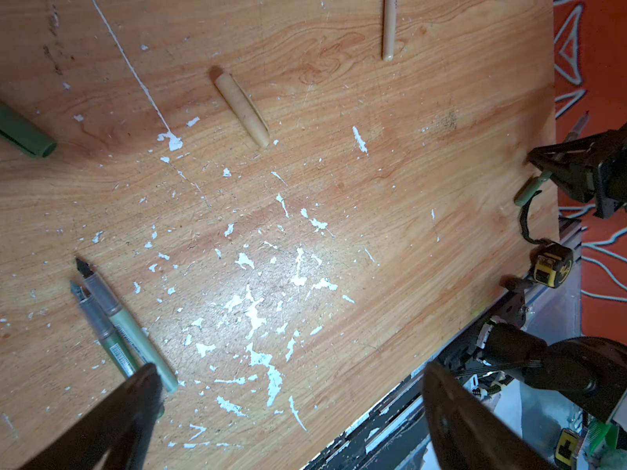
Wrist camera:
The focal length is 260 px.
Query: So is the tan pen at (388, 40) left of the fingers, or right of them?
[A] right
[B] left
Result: A
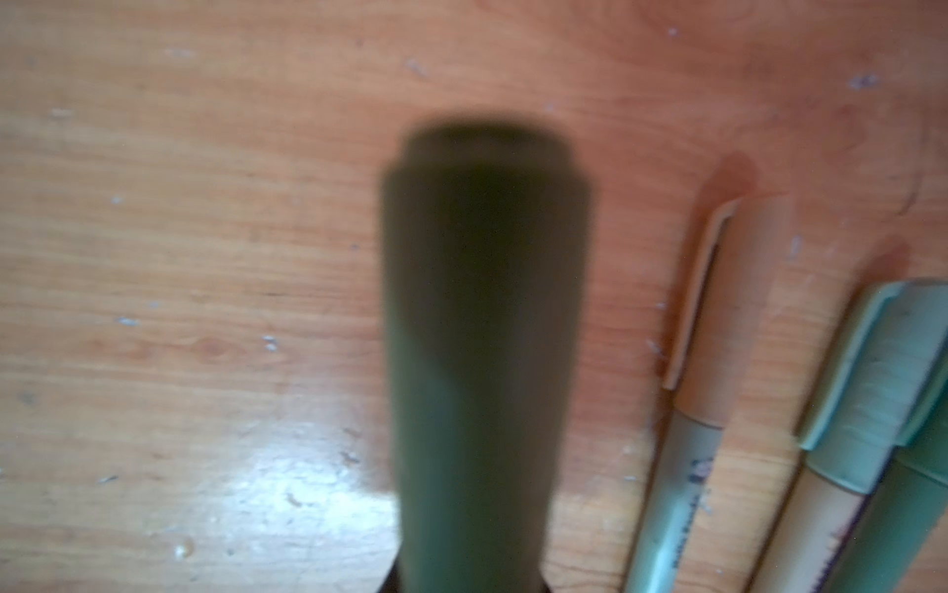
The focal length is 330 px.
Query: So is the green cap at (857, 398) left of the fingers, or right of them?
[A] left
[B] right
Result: B
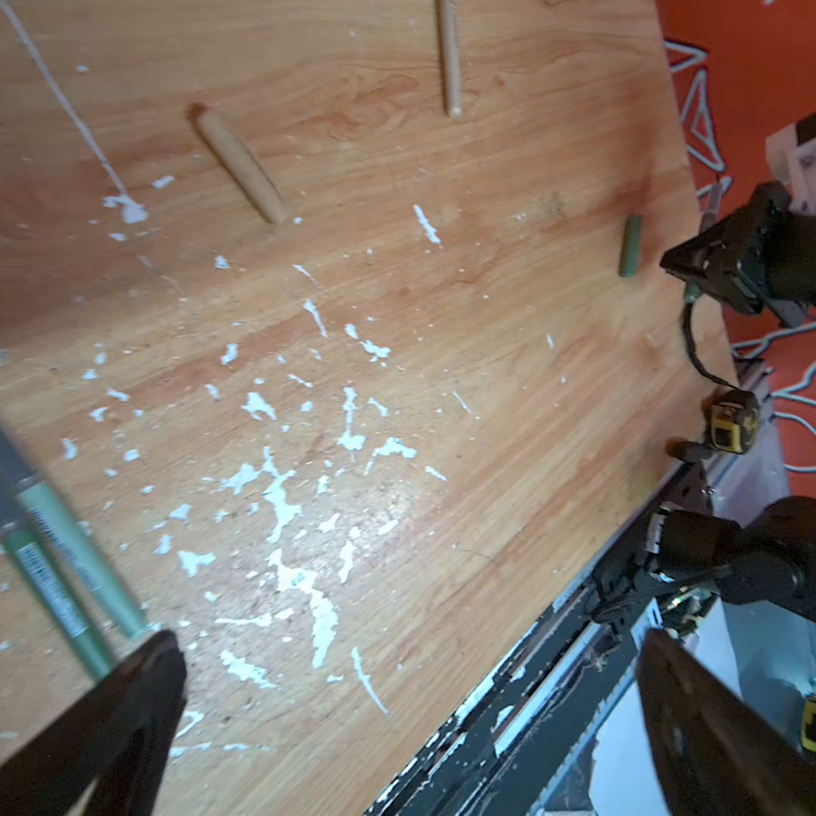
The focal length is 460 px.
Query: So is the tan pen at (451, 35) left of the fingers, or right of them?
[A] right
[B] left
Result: A
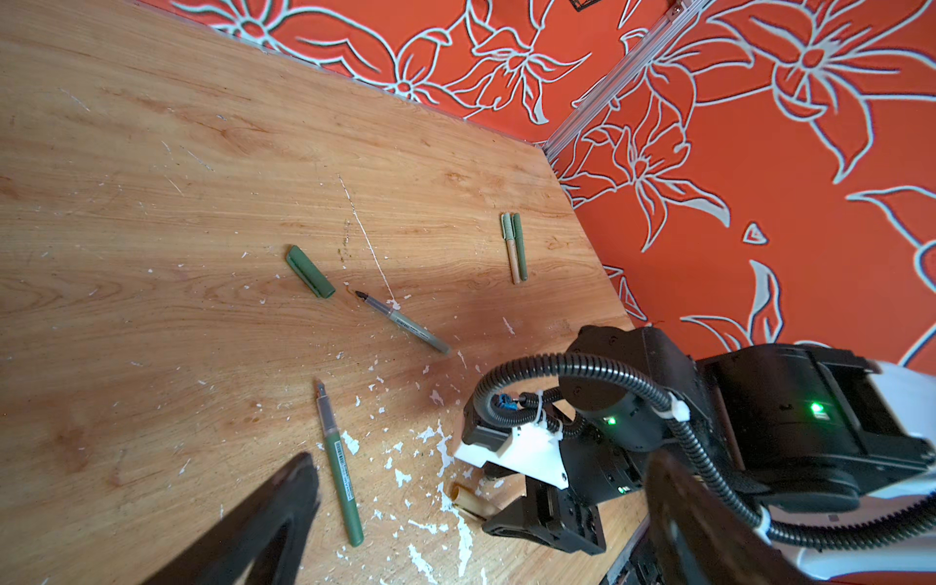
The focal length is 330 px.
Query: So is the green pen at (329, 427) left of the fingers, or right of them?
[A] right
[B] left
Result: B
